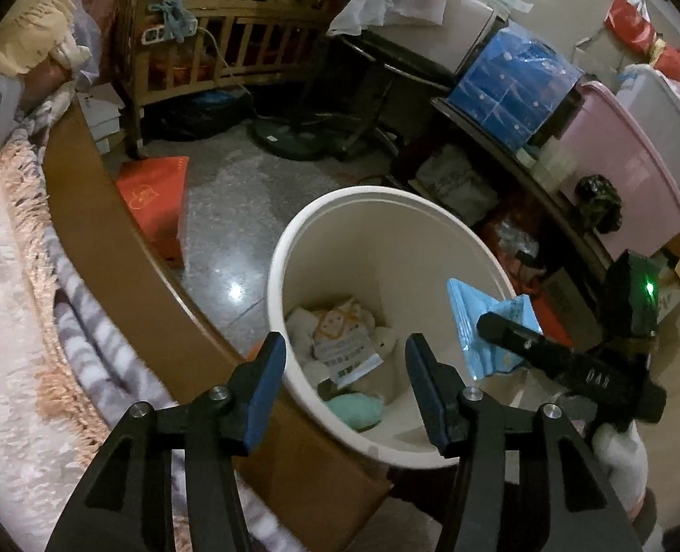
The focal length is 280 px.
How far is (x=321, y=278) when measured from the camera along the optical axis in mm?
370

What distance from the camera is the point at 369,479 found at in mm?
141

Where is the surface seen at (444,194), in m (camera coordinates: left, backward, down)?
(-0.351, -0.875, -0.273)

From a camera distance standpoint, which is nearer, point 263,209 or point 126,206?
point 126,206

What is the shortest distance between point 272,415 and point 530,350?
6.14 inches

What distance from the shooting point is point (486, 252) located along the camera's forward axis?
0.987 feet

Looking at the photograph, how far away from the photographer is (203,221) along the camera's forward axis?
74.0cm

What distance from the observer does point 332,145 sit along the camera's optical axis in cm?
107.6

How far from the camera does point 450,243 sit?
322mm

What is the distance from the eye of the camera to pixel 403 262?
0.372m

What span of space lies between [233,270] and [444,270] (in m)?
0.544

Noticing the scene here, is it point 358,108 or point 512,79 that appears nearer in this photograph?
point 512,79

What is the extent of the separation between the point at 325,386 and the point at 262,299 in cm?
36.6

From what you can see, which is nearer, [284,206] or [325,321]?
[325,321]

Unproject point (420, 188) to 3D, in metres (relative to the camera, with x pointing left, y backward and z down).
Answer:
(-0.283, -0.935, -0.307)

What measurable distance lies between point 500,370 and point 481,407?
118 millimetres

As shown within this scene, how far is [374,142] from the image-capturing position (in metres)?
1.207

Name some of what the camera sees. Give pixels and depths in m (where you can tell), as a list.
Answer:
- bed (74, 193)
- bin (303, 248): 0.240 m
- floor (220, 212): 0.776 m
- white-and-blue wrapper (349, 363): 0.384 m
